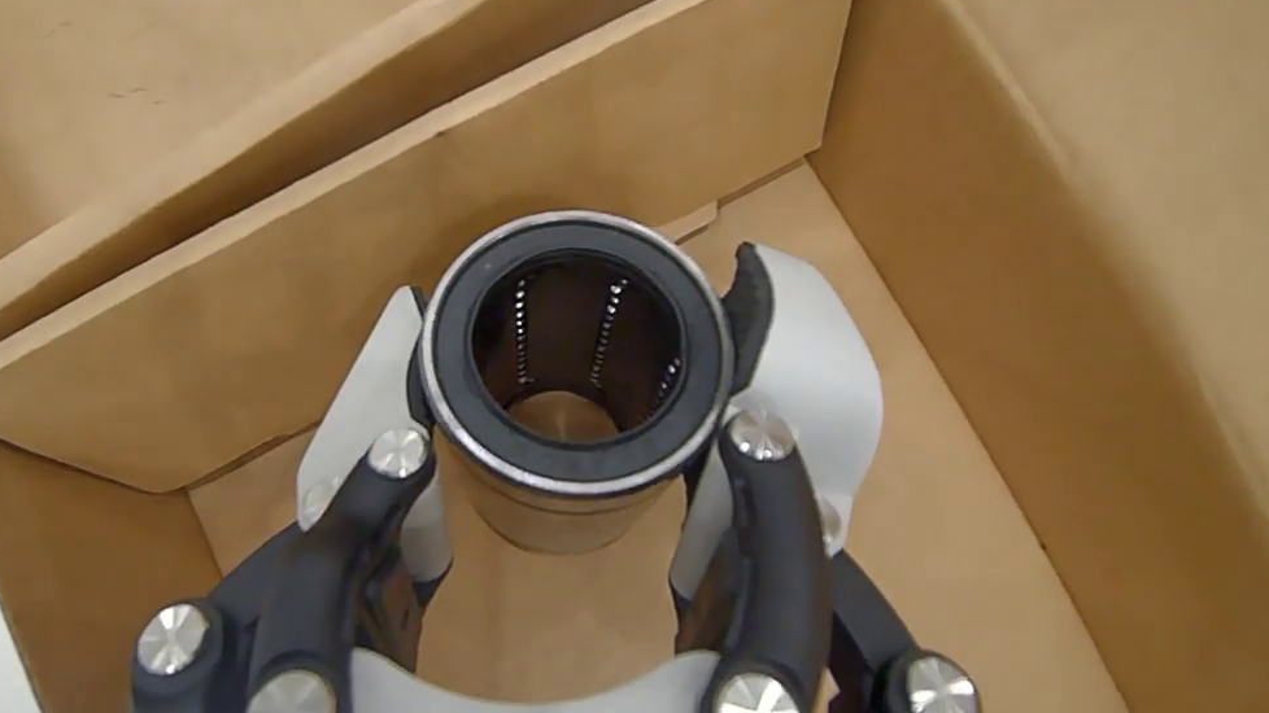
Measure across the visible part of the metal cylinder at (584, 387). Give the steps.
Real size ≈ 4.9 cm
Edge pixels: (456, 261), (674, 475)
Size in pixels = sqrt((674 - 456)^2 + (475 - 261)^2) = 305 px
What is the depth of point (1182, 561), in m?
0.109
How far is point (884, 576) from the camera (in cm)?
15.5
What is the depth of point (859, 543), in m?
0.157
